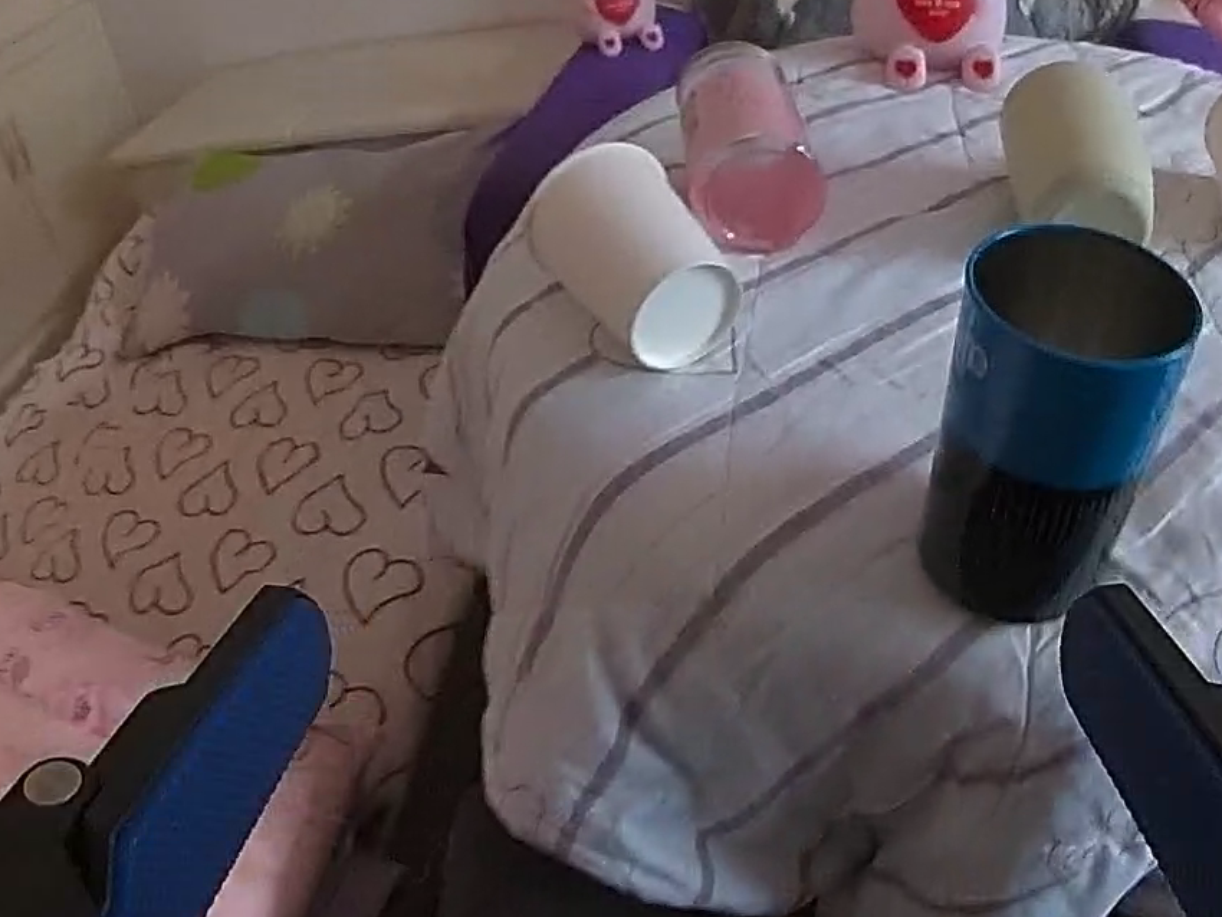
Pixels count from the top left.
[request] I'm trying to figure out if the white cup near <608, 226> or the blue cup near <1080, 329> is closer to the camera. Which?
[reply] the blue cup
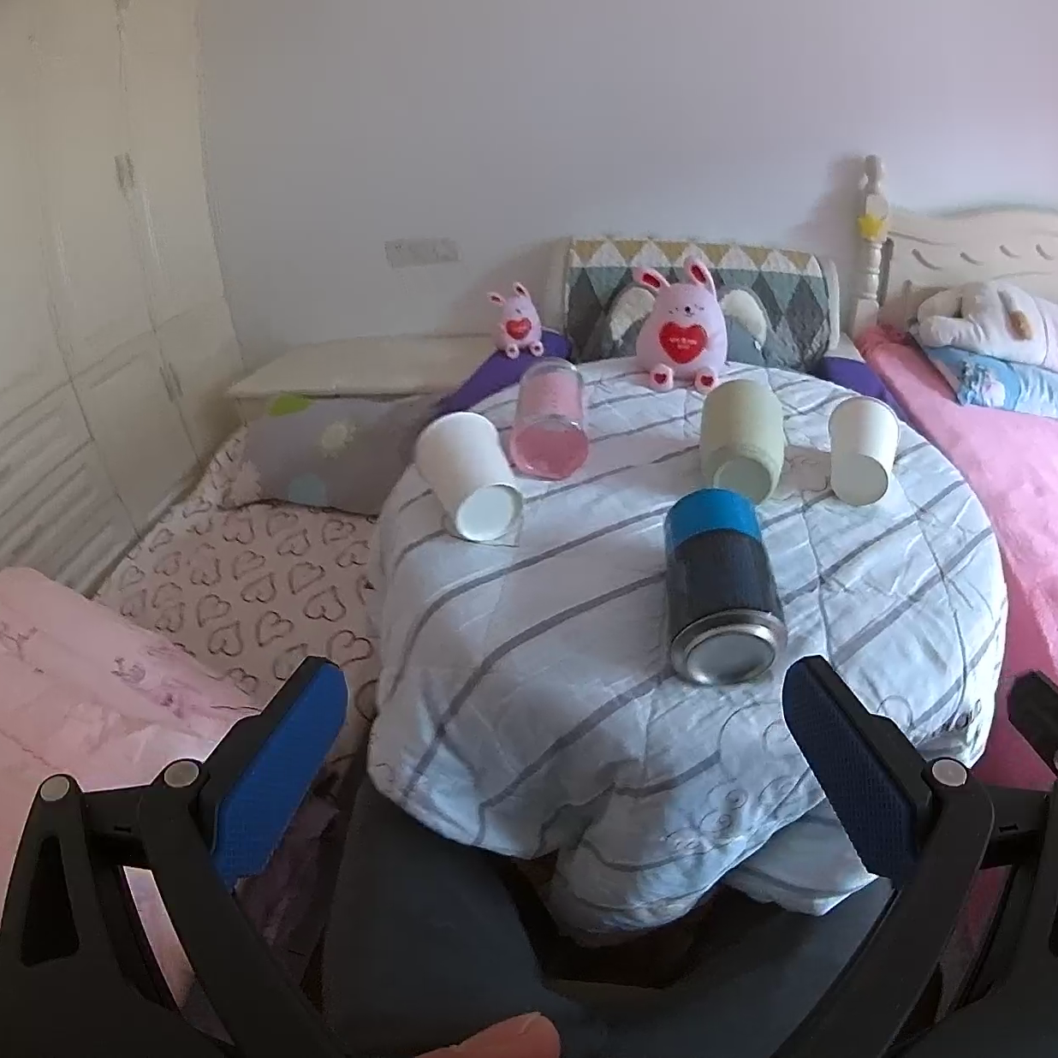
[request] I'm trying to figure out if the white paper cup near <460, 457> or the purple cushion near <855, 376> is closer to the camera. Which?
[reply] the white paper cup
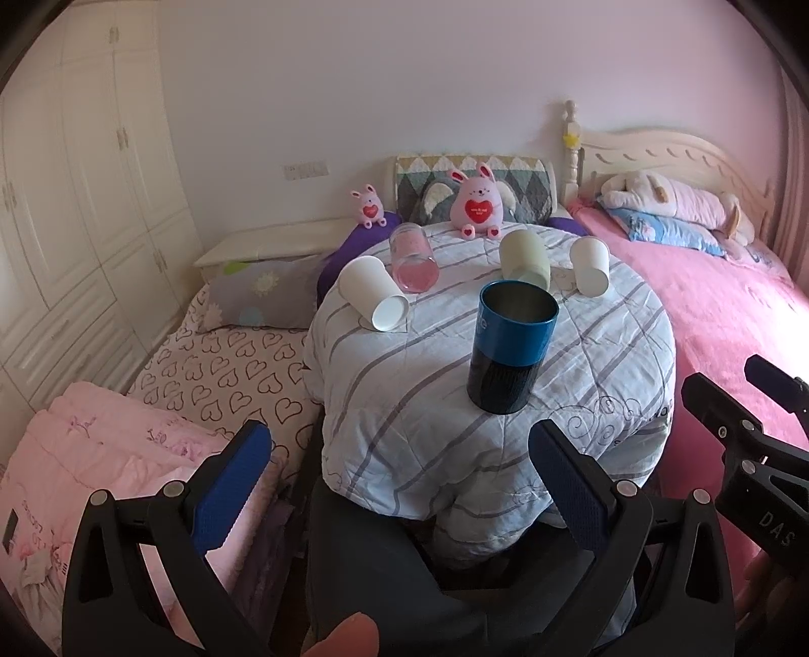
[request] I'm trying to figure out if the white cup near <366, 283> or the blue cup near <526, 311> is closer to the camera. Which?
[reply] the blue cup
